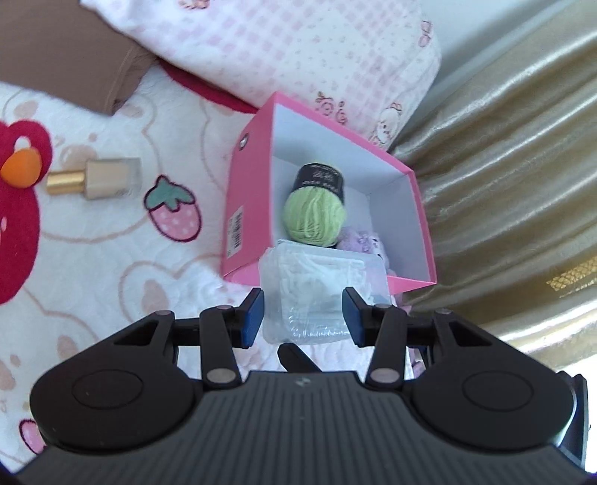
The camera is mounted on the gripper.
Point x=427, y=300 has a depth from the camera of 724 mm.
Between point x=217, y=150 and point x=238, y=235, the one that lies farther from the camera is point x=217, y=150.
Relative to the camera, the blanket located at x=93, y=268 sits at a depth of 211 mm.
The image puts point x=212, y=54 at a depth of 290 mm.
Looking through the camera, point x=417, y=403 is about 50 mm away.
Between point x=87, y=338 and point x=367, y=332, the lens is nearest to point x=367, y=332.
